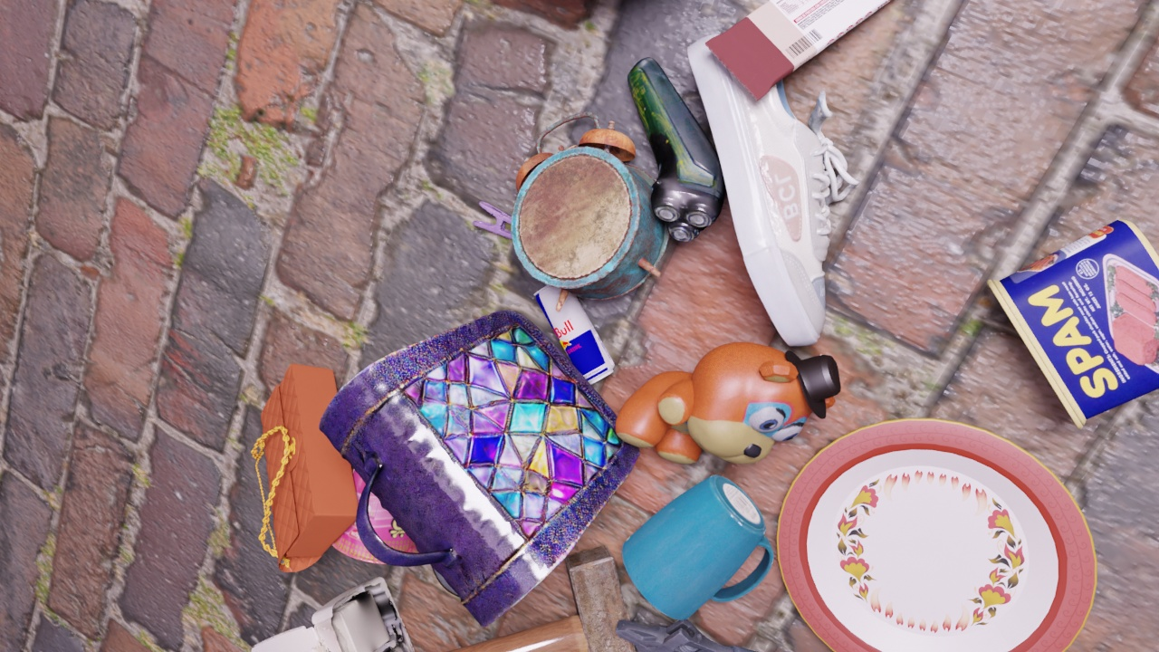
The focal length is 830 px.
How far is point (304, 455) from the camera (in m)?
0.79
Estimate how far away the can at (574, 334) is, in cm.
73.2
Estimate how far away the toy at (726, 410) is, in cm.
65.6
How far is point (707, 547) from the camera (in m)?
0.66
